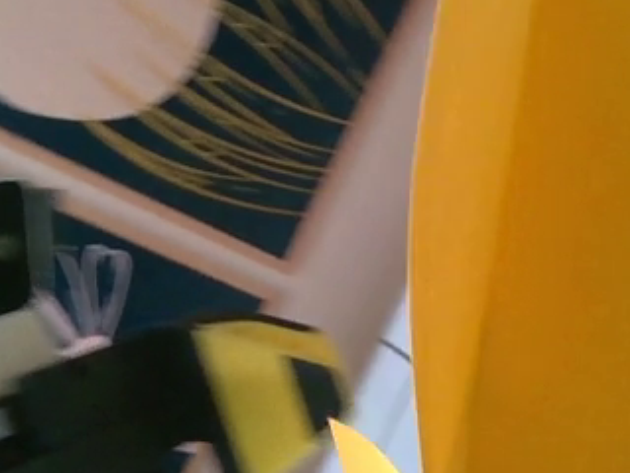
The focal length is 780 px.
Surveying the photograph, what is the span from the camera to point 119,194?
75.8 cm

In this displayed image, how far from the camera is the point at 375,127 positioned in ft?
2.607

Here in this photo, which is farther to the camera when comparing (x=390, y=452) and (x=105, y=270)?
(x=105, y=270)

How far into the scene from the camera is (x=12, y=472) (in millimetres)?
235

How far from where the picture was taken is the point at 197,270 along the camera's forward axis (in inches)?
30.48

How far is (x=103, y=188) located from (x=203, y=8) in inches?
7.63

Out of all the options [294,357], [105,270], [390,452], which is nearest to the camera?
[294,357]

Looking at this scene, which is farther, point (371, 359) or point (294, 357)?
point (371, 359)

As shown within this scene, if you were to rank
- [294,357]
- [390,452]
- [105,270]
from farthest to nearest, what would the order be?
[105,270]
[390,452]
[294,357]

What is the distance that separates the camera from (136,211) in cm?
76.2

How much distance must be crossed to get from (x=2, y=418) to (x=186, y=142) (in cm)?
54.1

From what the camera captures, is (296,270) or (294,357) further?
(296,270)

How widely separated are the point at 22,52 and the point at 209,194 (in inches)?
8.05

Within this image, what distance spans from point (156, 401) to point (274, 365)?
0.173 feet

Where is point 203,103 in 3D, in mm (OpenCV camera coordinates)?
(-104, -127, 768)

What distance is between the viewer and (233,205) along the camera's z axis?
30.59 inches

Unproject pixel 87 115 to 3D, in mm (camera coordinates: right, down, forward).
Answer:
(-206, -111, 749)

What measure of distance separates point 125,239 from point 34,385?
1.731 feet

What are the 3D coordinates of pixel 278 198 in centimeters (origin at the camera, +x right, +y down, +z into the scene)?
(-3.4, -3.8, 78.4)

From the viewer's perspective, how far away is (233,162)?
2.544 ft

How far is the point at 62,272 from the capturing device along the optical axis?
0.753 metres

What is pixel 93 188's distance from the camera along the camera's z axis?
0.754m
